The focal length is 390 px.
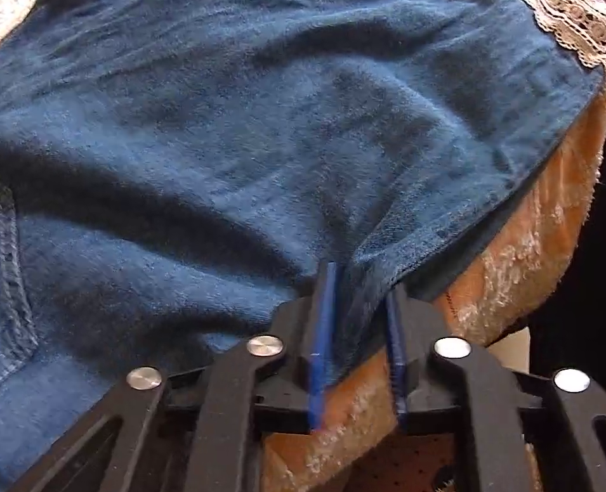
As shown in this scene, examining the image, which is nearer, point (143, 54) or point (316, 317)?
point (316, 317)

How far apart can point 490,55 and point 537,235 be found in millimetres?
102

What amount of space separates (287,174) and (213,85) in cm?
4.4

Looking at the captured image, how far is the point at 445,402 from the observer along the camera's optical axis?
70 millimetres

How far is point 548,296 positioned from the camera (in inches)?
8.54

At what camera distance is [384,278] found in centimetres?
11.4

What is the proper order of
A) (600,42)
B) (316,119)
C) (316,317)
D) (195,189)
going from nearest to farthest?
(316,317) < (195,189) < (316,119) < (600,42)

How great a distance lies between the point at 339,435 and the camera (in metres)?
0.138

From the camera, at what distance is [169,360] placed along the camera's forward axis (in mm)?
106

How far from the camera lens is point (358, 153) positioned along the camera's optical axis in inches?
5.39

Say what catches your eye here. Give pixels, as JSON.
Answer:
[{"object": "white lace hem", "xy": [554, 4]}]

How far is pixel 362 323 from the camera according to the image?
0.374 feet

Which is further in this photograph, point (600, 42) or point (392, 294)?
point (600, 42)

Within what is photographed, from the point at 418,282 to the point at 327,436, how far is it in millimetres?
68

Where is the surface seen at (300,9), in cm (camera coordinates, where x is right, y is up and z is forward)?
(-0.4, 10.3, 15.0)

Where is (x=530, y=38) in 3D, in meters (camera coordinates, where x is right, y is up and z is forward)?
(0.126, 0.113, 0.168)

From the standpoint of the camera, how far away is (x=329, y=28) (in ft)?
0.478

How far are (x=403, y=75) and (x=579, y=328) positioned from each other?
19.1 cm
